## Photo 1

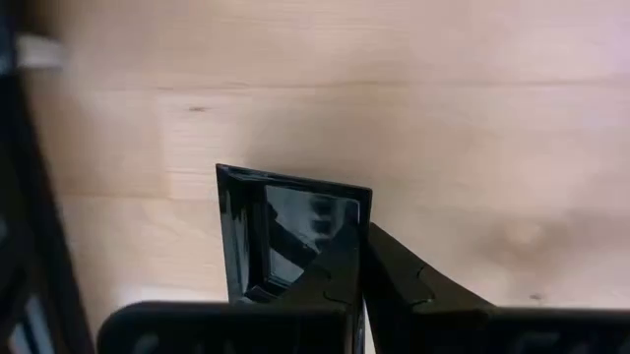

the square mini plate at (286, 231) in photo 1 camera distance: 12.8 cm
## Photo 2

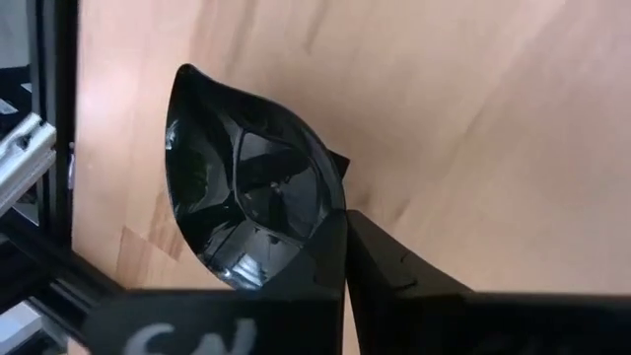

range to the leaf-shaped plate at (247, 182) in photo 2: 12.1 cm
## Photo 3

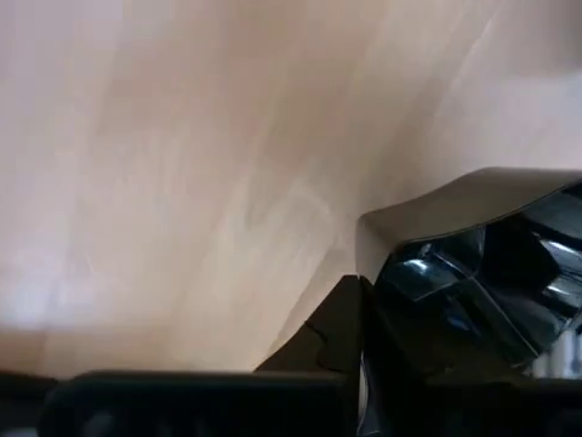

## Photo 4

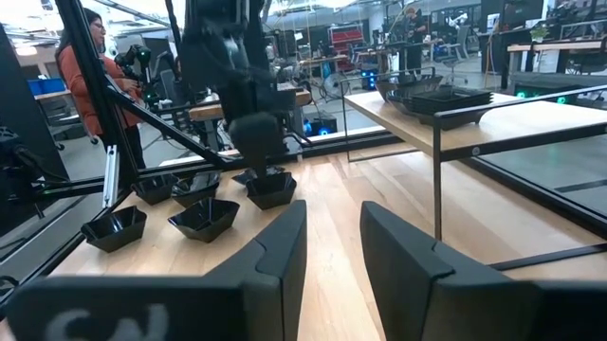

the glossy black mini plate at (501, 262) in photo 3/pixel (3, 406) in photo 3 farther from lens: pixel (3, 406) in photo 3
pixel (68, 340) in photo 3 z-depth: 17.7 cm
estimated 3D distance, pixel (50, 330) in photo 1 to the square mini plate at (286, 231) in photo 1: 14.0 cm
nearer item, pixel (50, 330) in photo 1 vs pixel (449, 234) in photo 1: pixel (449, 234) in photo 1
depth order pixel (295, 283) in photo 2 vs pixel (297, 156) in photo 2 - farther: pixel (297, 156) in photo 2
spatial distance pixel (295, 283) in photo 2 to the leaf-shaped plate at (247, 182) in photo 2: 6.7 cm
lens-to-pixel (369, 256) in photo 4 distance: 9.4 cm
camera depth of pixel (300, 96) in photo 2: 13.2 cm
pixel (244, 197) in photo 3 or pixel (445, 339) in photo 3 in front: pixel (445, 339) in photo 3
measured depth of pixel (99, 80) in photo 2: 16.8 cm
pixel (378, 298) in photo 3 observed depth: 8.6 cm
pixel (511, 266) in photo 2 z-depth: 12.9 cm
